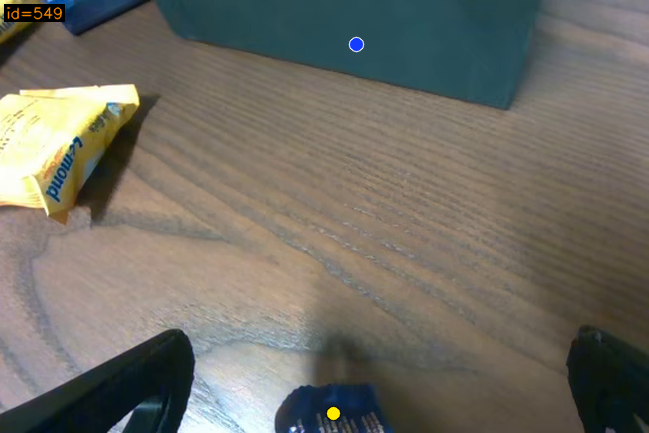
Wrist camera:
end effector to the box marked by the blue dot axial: 0.130 m
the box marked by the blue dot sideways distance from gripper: left by 0.011 m
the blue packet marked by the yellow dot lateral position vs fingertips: left by 0.013 m
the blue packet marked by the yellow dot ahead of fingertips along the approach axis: 0.010 m
